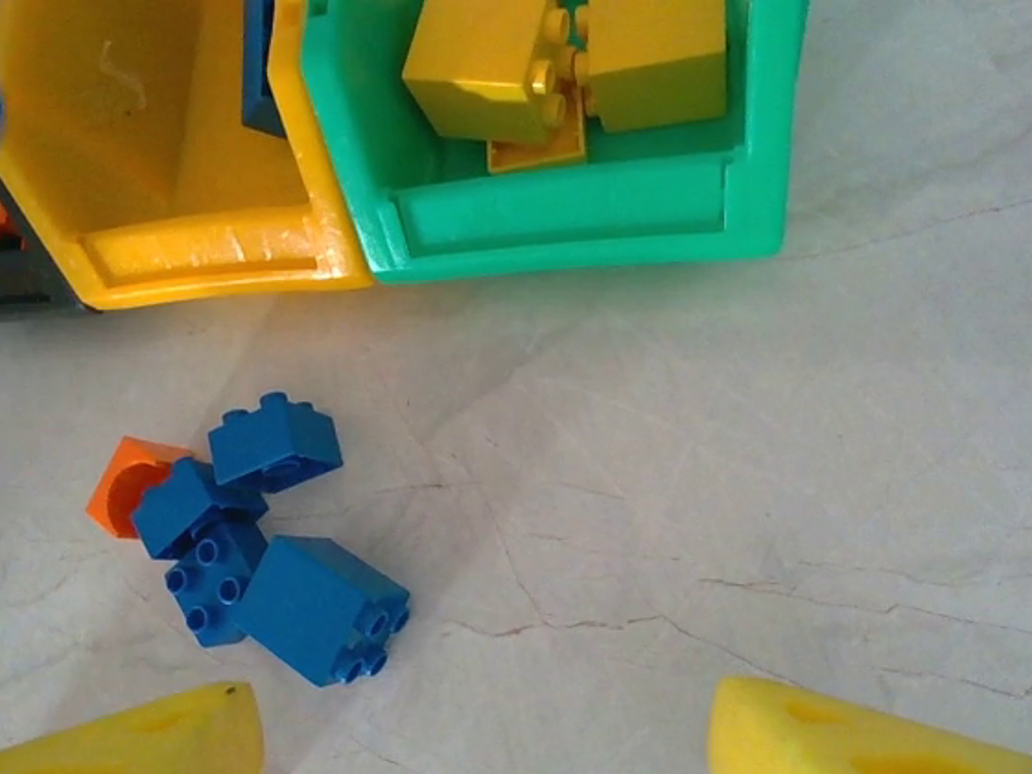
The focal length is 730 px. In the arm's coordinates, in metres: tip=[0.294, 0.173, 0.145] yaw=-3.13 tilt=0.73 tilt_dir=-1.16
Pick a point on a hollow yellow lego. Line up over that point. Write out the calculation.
Hollow yellow lego: pixel (489, 63)
Spot straight below the gripper: (628, 647)
Error right in the image ≈ -0.023 m
Error up in the image ≈ 0.163 m
Image right, in the arm's axes = (cos(yaw), sin(yaw)) = (cos(-3.13), sin(-3.13)) = (-1.000, -0.012)
Image up, in the arm's axes = (-sin(yaw), cos(yaw)) = (0.012, -1.000)
Move = error right × image right + error up × image up = -0.023 × (-1.000, -0.012) + 0.163 × (0.012, -1.000) = (0.025, -0.163) m
New position = tip + move = (0.294, 0.173) + (0.025, -0.163) = (0.319, 0.010) m
Length of the move = √(0.025² + (-0.163)²) = 0.165 m
Lined up before the move (within 0.02 m)? 0.165 ≥ 0.02, so no
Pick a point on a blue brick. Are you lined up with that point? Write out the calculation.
Blue brick: pixel (277, 446)
Spot straight below the gripper: (628, 647)
Error right in the image ≈ -0.104 m
Error up in the image ≈ 0.063 m
Image right, in the arm's axes = (cos(yaw), sin(yaw)) = (cos(-3.13), sin(-3.13)) = (-1.000, -0.012)
Image up, in the arm's axes = (-sin(yaw), cos(yaw)) = (0.012, -1.000)
Move = error right × image right + error up × image up = -0.104 × (-1.000, -0.012) + 0.063 × (0.012, -1.000) = (0.105, -0.062) m
New position = tip + move = (0.294, 0.173) + (0.105, -0.062) = (0.399, 0.111) m
Length of the move = √(0.105² + (-0.062)²) = 0.122 m
Lined up (within 0.02 m)? 0.122 ≥ 0.02, so no
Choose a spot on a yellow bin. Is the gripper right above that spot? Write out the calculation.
Yellow bin: pixel (157, 201)
Spot straight below the gripper: (628, 647)
Error right in the image ≈ -0.175 m
Error up in the image ≈ 0.171 m
Image right, in the arm's axes = (cos(yaw), sin(yaw)) = (cos(-3.13), sin(-3.13)) = (-1.000, -0.012)
Image up, in the arm's axes = (-sin(yaw), cos(yaw)) = (0.012, -1.000)
Move = error right × image right + error up × image up = -0.175 × (-1.000, -0.012) + 0.171 × (0.012, -1.000) = (0.177, -0.169) m
New position = tip + move = (0.294, 0.173) + (0.177, -0.169) = (0.471, 0.004) m
Length of the move = √(0.177² + (-0.169)²) = 0.245 m
Lined up (within 0.02 m)? 0.245 ≥ 0.02, so no
